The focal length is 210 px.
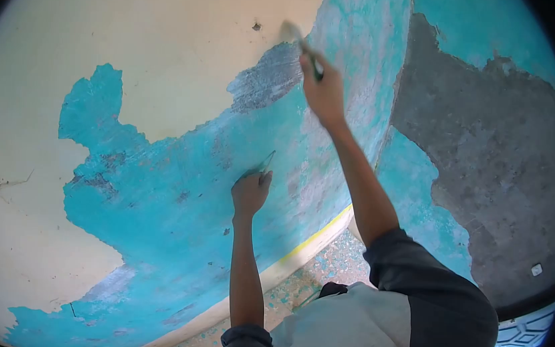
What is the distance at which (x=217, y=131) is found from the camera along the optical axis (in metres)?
0.387

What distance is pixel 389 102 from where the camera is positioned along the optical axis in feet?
2.767

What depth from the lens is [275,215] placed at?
0.801 metres

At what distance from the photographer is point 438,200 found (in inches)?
36.35

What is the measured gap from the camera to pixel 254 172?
0.541 metres

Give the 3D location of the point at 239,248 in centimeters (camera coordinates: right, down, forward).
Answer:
(-8.3, 16.5, 42.5)

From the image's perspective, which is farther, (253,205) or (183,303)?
(183,303)

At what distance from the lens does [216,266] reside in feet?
2.444

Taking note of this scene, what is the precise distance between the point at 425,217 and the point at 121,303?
1710 millimetres

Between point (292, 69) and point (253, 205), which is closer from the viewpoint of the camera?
point (292, 69)

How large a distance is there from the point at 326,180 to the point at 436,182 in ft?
2.251

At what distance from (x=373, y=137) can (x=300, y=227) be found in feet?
2.027

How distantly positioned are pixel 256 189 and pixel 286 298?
5.797ft

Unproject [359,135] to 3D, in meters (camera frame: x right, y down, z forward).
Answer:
(0.358, -0.167, 0.837)

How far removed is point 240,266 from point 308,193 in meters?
0.533

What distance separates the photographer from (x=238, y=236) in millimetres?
441

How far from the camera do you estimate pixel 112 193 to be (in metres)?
0.292

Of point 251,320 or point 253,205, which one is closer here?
point 251,320

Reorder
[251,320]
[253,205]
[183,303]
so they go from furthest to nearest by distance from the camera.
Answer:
[183,303]
[253,205]
[251,320]

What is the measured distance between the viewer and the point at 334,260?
1.992m

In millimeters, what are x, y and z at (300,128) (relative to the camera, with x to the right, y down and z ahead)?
(64, -123, 553)

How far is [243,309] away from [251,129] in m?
0.389

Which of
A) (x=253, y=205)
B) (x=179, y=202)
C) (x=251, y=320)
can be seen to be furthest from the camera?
(x=253, y=205)
